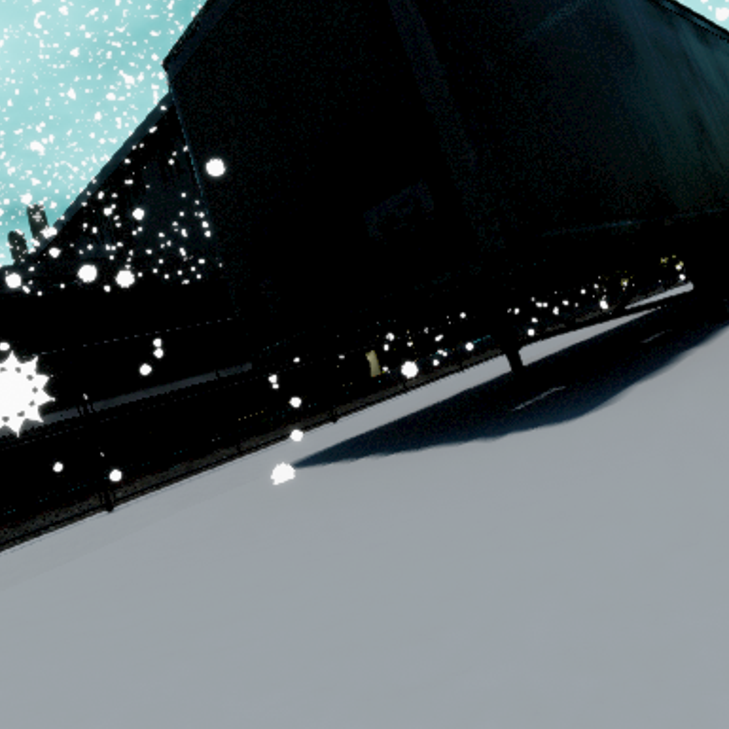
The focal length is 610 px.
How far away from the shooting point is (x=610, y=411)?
3.11 meters

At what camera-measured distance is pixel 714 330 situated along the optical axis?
5088 millimetres

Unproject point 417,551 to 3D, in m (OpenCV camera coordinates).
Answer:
(0.15, 0.55, 1.92)

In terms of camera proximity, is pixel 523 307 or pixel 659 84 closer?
pixel 659 84

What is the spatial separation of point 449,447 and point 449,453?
0.88 ft

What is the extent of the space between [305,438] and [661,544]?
28.9 feet

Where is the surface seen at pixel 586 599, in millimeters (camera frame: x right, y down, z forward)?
(431, 451, 1301)

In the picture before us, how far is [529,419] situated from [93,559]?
106 inches

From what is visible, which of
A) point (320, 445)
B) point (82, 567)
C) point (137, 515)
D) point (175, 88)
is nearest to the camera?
point (82, 567)

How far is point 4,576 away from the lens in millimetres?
5749

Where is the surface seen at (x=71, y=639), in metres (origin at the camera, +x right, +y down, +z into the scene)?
(-1.00, 0.92, 2.13)

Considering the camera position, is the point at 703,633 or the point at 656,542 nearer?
the point at 703,633

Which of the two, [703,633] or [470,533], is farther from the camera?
[470,533]

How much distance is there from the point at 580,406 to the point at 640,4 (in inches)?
202

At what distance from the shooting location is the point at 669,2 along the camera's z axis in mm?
6993

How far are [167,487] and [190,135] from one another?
537 cm

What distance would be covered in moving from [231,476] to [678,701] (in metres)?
8.16

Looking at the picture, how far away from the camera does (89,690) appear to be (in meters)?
1.62

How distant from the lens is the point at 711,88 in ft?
23.5

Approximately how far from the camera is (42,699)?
1.67 metres

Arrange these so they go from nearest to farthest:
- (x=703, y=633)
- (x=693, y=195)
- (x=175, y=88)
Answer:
(x=703, y=633)
(x=175, y=88)
(x=693, y=195)

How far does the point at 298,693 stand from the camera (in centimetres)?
129

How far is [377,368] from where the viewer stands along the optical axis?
3171cm
